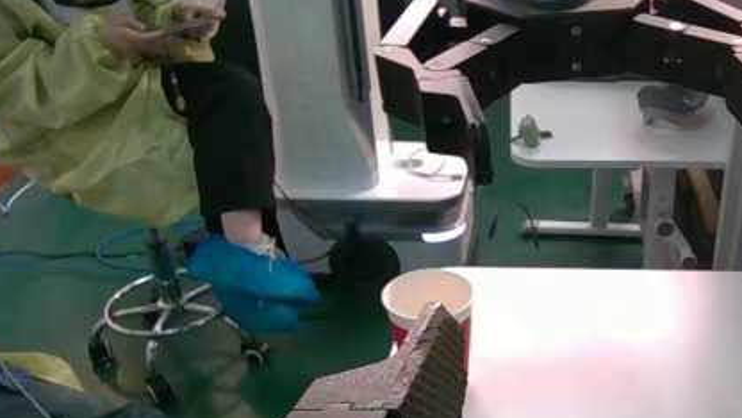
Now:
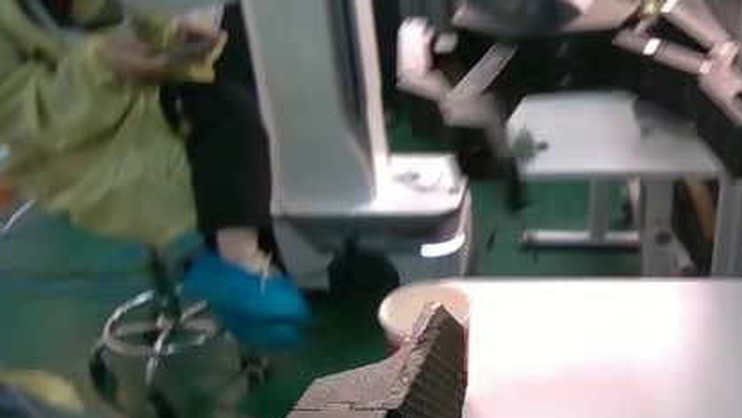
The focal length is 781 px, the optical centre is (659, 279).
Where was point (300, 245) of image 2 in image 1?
[302, 230]
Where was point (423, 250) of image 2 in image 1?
[425, 238]
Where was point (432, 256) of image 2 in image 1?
[434, 243]
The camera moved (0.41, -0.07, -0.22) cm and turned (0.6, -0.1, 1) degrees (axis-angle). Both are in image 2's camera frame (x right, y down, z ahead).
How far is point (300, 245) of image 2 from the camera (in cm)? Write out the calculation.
In image 1: (302, 230)
Lens distortion: small
Corrected for the turn = (302, 230) rotated by (-0.6, 0.1, -1) degrees = (303, 244)
Disparity in x = 303 - 300 = 3 px, too small to triangulate
Estimated depth ≈ 214.7 cm
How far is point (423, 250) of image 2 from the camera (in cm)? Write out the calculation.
In image 1: (425, 238)
Lens distortion: small
Corrected for the turn = (425, 238) rotated by (-0.6, 0.1, -1) degrees = (426, 250)
Disparity in x = 426 - 423 = 3 px, too small to triangulate
Estimated depth ≈ 217.0 cm
